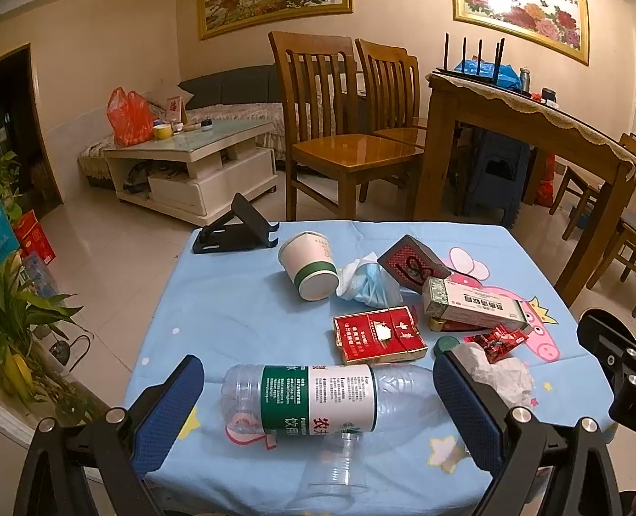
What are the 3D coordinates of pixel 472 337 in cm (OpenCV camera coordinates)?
(17.9, 8.9, 28.3)

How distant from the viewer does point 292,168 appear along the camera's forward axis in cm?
116.7

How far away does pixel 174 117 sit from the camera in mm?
1553

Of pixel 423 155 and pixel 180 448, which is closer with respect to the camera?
pixel 180 448

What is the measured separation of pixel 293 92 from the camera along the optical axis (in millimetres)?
1028

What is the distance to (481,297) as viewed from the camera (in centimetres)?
31.2

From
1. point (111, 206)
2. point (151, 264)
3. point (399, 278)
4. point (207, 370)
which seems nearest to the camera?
point (207, 370)

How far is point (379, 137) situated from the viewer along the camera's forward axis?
1.19 m

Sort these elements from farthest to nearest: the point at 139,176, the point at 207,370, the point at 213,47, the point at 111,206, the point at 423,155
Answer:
the point at 213,47, the point at 111,206, the point at 139,176, the point at 423,155, the point at 207,370

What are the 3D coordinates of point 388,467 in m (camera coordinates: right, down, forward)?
(0.064, 0.187, 0.197)

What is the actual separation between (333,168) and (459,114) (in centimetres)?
47.2

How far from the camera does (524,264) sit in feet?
1.40

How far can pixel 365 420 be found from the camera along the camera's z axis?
197 millimetres

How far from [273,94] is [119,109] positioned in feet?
4.67

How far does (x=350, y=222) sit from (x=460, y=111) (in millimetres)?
632

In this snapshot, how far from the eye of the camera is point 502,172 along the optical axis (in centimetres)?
133.2

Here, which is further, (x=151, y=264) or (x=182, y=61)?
(x=182, y=61)

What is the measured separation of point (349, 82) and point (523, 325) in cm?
124.7

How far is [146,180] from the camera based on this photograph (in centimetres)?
150.6

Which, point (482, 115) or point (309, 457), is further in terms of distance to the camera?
point (482, 115)

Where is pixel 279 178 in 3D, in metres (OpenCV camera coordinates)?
(-0.256, -0.536, 1.840)

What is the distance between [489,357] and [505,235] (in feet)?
1.18

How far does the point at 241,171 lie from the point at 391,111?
2.909 feet
